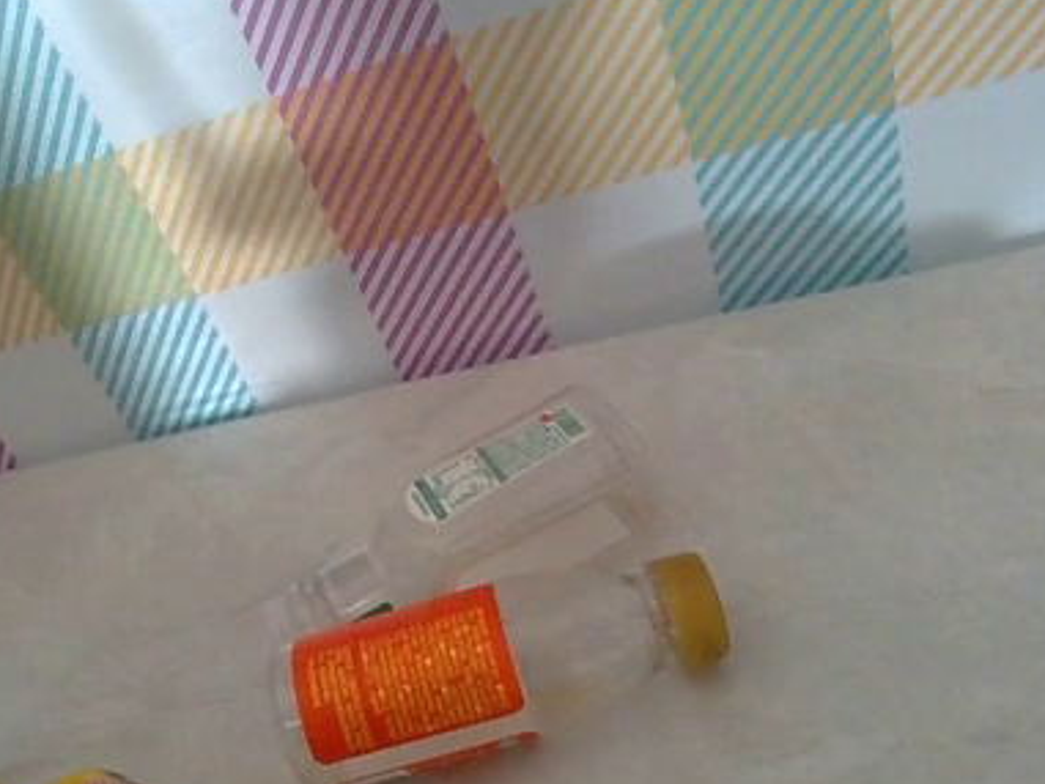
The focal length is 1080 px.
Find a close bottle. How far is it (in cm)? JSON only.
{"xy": [566, 459], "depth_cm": 41.5}
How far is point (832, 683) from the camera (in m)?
0.370
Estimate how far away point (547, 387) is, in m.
0.541
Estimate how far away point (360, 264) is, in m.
0.554
